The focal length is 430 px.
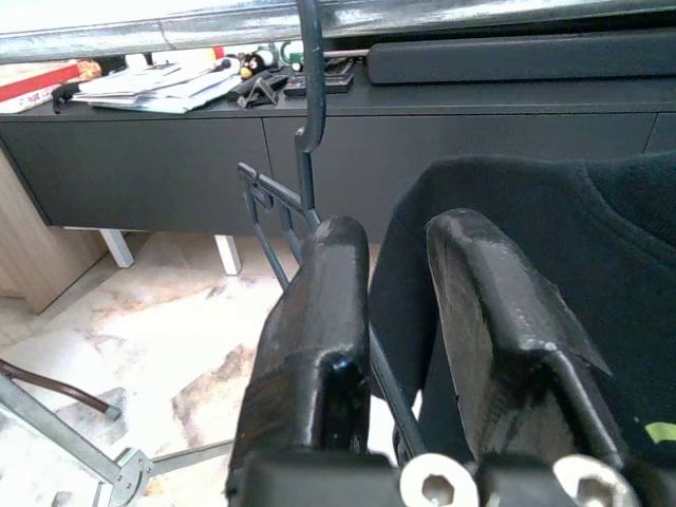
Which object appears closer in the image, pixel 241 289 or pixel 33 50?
pixel 33 50

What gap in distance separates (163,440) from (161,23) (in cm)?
95.8

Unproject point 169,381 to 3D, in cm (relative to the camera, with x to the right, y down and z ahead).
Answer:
(-41.2, 31.7, 104.3)

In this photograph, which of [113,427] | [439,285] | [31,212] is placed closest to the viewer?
[439,285]

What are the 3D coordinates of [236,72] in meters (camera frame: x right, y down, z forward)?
(-0.268, -0.476, 1.122)

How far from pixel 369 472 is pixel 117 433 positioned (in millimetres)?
1071

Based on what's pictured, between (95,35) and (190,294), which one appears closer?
(95,35)

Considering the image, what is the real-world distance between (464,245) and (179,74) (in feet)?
3.785

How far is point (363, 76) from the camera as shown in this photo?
1055mm

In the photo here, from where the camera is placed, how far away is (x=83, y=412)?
994 millimetres

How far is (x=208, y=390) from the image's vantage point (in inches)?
39.94

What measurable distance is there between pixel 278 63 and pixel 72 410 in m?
1.043

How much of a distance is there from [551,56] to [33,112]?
1234 mm

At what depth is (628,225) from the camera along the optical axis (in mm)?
175

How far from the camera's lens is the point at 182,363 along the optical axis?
1.085 metres

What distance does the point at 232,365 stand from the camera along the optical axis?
1.065 metres

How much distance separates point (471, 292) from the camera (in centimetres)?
7.1

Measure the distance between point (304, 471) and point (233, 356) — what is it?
108.3 centimetres

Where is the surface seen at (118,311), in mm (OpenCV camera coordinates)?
(-653, 175, 1271)

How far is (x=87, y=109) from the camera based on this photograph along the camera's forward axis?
41.40 inches

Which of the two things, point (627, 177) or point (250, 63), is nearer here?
point (627, 177)

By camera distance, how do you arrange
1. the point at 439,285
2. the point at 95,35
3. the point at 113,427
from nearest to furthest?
the point at 439,285 → the point at 95,35 → the point at 113,427

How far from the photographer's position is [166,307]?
1.261 meters
